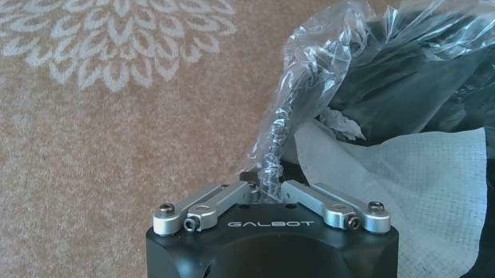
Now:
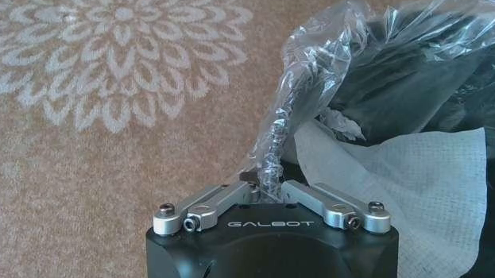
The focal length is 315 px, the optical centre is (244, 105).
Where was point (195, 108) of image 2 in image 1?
[188, 72]
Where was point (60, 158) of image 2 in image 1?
[65, 112]
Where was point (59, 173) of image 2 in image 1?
[63, 125]
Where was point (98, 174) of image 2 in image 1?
[100, 126]
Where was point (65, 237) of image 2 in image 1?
[69, 179]
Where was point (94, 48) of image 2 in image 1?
[96, 18]
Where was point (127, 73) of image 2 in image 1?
[126, 40]
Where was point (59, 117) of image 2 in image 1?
[63, 77]
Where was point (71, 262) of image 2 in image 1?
[75, 200]
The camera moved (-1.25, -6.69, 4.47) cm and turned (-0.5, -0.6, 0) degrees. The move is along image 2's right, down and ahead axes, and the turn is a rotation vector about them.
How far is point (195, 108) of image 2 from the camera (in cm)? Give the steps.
In image 1: (188, 72)
Lens distortion: small
With the camera's turn undone = (188, 72) rotated by (0.5, 0.6, 0) degrees = (191, 69)
Parallax in y = 69 - 108 = -39 px
Pixels from centre = 69 - 105 = -36 px
Depth = (focal length · move down - pixels from centre · move ahead) / parallax = (315 · (-6.69) - (-36) · 4.47) / (-39) = (-2107.35 - (-160.92)) / (-39) = -1946.43 / (-39) = 49.9 cm
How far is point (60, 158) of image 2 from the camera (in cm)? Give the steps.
In image 1: (65, 112)
Lens distortion: small
With the camera's turn undone = (65, 112) rotated by (0.5, 0.6, 0) degrees = (69, 109)
Parallax in y = 109 - 158 = -49 px
Pixels from centre = 109 - 105 = 4 px
Depth = (focal length · move down - pixels from centre · move ahead) / parallax = (315 · (-6.69) - 4 · 4.47) / (-49) = (-2107.35 - 17.88) / (-49) = -2125.23 / (-49) = 43.4 cm
